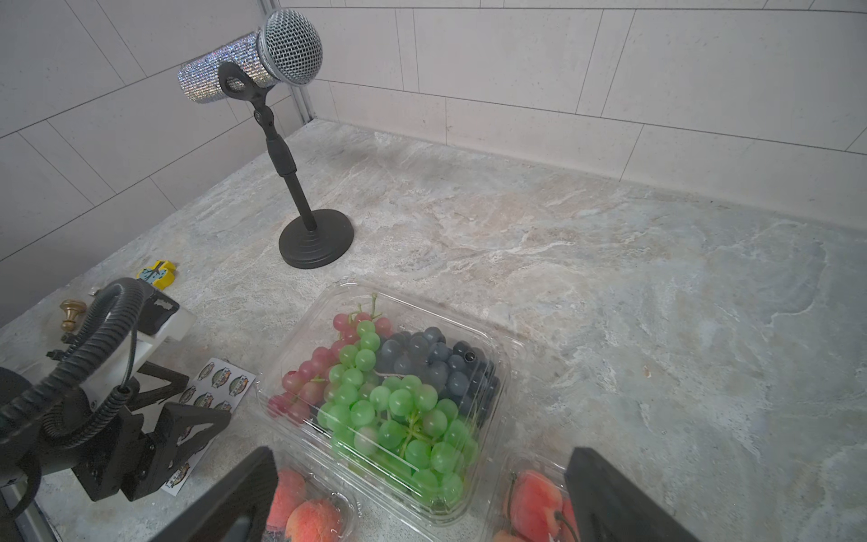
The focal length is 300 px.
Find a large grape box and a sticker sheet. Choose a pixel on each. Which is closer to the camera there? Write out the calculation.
Large grape box: at (384, 386), depth ≈ 24.5 cm
Sticker sheet: at (218, 388), depth ≈ 34.7 cm
Compare the depths: 24.5 < 34.7
Closer: large grape box
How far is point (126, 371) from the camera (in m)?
0.21
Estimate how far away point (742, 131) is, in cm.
39.1
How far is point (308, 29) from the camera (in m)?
0.26
